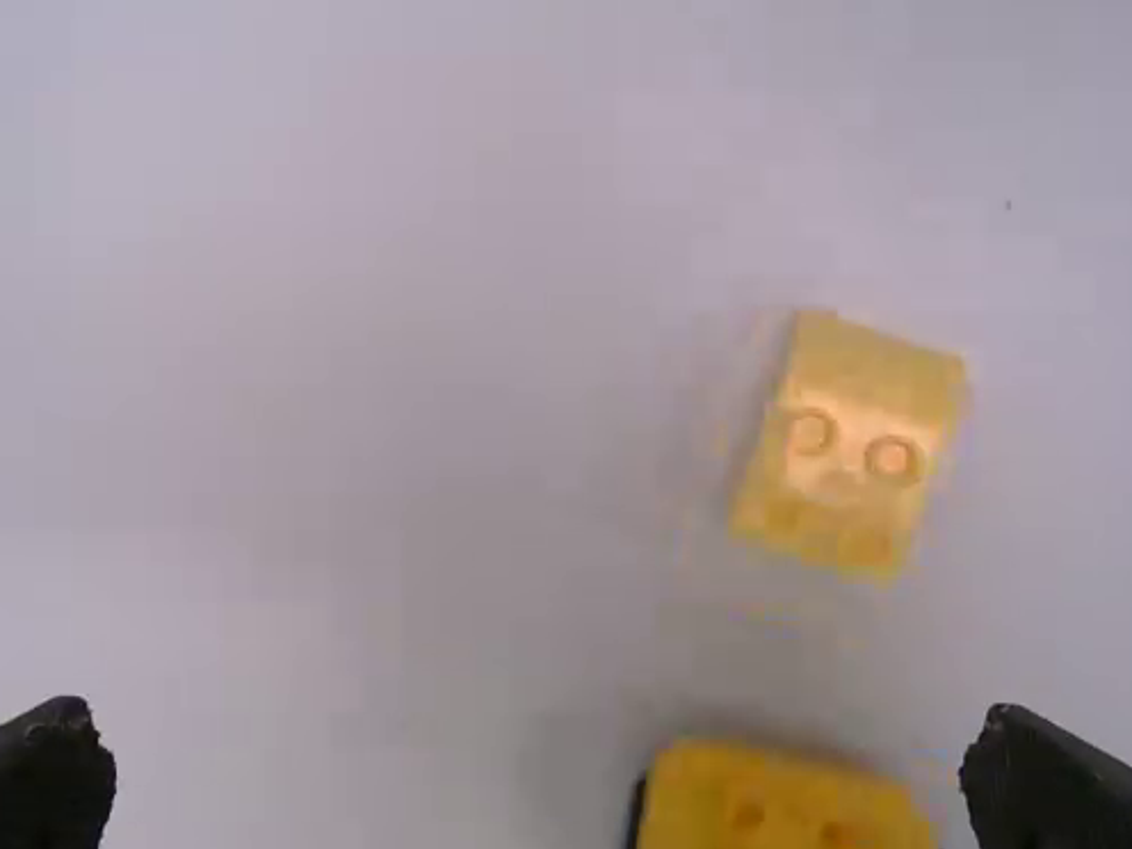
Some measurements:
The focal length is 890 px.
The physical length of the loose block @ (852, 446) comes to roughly 43 mm.
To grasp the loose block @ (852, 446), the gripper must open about 30 mm.
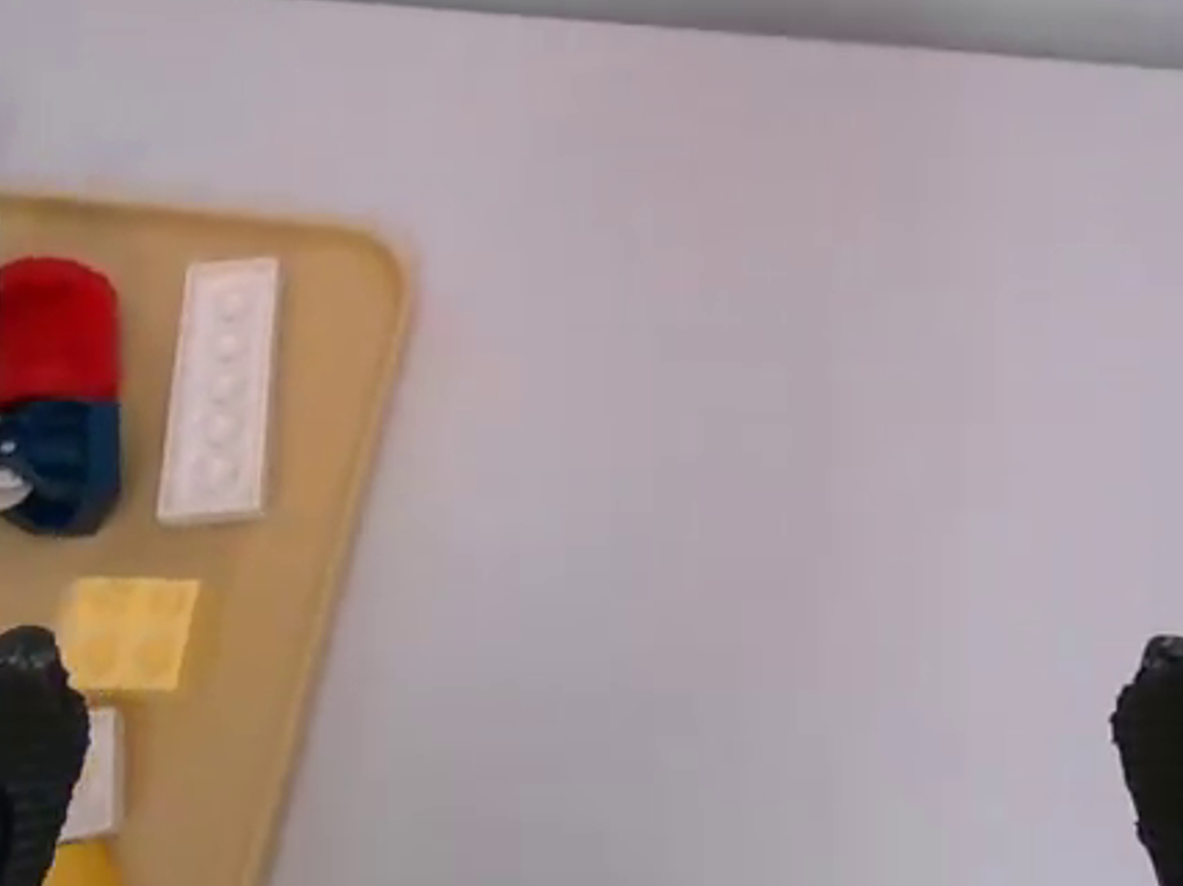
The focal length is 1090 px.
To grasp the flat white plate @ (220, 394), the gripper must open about 35 mm.
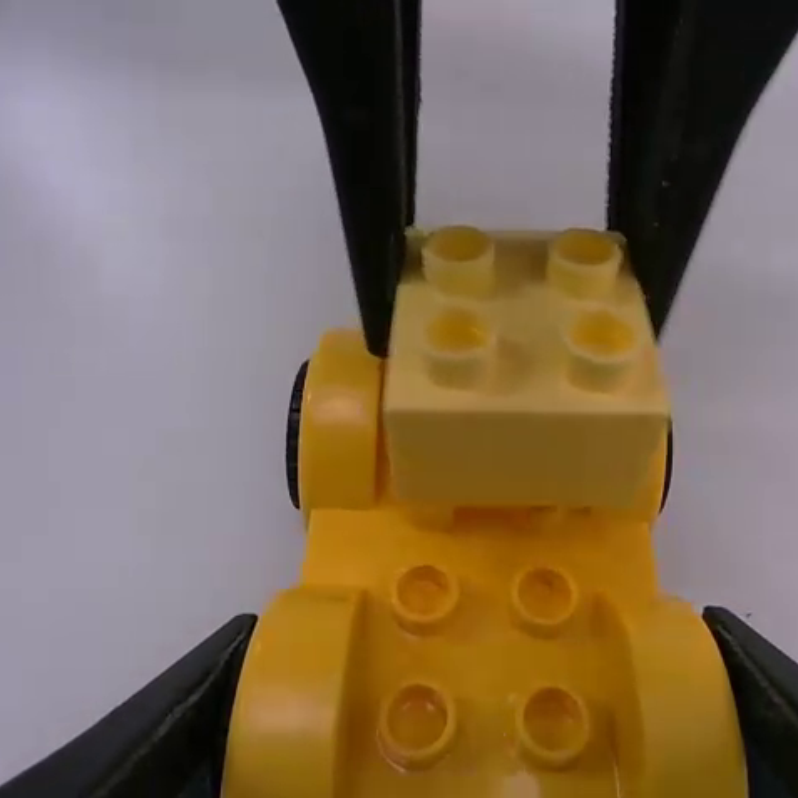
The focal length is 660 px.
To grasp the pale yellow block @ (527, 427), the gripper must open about 33 mm.
